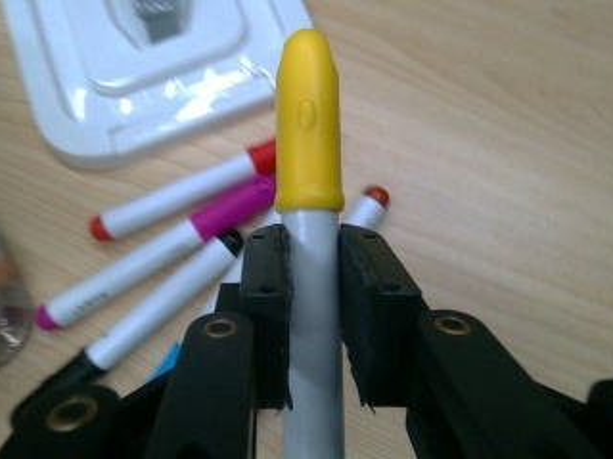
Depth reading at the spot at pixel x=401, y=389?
7.9 centimeters.
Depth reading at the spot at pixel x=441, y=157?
23.0 centimeters.
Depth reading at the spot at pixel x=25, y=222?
21.8 centimeters.
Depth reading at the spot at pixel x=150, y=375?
19.7 centimeters.
